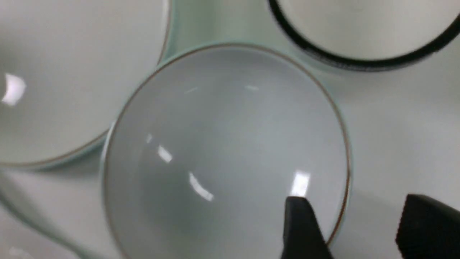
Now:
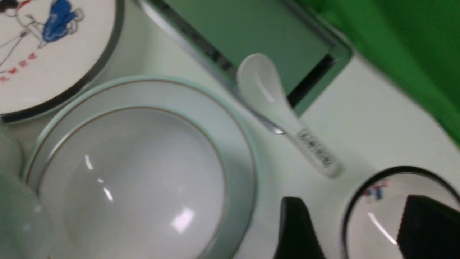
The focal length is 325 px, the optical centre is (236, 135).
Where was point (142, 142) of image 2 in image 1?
out of view
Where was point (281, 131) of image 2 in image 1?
out of view
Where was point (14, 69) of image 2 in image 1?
out of view
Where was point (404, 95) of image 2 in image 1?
out of view
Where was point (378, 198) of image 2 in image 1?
out of view
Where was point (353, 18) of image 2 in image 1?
out of view
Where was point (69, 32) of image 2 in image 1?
out of view
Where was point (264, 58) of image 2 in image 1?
out of view
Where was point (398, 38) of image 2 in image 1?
out of view
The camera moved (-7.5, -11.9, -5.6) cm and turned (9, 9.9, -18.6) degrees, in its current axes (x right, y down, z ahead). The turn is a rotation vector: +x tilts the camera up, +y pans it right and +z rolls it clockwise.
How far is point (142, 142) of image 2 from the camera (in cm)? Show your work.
Match in image 1: out of view, so can't triangulate
Estimated depth ≈ 24.9 cm
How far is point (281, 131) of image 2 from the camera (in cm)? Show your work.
Match in image 1: out of view, so can't triangulate
Estimated depth ≈ 30.2 cm
